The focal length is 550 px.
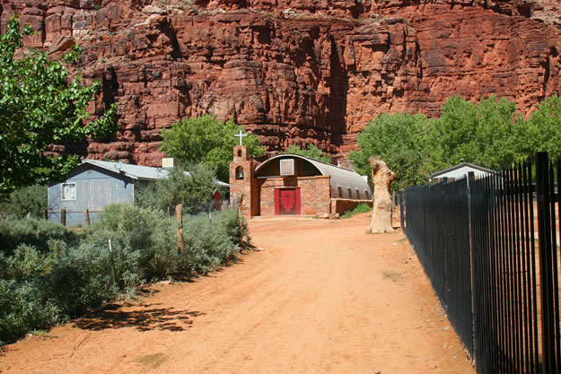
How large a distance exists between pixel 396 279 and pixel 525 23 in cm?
7568

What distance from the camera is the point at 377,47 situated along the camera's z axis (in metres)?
74.6

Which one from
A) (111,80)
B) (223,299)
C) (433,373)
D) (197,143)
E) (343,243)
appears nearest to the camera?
(433,373)

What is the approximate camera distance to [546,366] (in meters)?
3.08

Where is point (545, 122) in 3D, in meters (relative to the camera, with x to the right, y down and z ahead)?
(24.55, -5.99, 50.24)

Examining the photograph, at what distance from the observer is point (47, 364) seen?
6608mm

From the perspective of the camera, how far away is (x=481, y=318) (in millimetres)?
5186

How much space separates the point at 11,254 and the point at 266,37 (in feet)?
202

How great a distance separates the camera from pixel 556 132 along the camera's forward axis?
49031mm

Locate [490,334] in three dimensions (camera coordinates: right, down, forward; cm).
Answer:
(182, 128, 473)

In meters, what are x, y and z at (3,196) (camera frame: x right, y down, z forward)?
(-5.80, 0.20, 11.52)

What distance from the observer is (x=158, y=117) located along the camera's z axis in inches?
2635

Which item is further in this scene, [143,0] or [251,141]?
[143,0]

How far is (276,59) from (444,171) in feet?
152

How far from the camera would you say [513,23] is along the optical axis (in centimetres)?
7604

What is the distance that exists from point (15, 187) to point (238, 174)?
30.9 m

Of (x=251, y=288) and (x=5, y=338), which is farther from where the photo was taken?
(x=251, y=288)

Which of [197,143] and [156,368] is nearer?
[156,368]

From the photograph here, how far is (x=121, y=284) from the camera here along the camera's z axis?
424 inches

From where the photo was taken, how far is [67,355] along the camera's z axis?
6.92m

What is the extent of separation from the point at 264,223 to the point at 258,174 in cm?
806

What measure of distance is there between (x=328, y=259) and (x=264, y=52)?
57.8 metres

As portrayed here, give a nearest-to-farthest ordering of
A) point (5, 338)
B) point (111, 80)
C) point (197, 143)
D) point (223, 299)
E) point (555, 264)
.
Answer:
point (555, 264), point (5, 338), point (223, 299), point (197, 143), point (111, 80)
